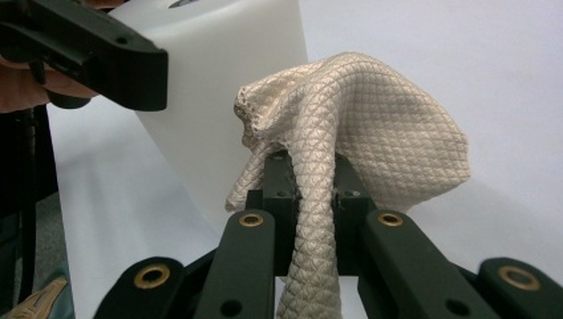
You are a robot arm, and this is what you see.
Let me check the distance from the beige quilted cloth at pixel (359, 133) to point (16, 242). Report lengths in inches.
59.5 inches
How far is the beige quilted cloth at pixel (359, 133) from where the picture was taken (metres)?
0.100 metres
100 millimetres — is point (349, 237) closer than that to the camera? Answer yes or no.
yes
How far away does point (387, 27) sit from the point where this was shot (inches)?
13.1 inches
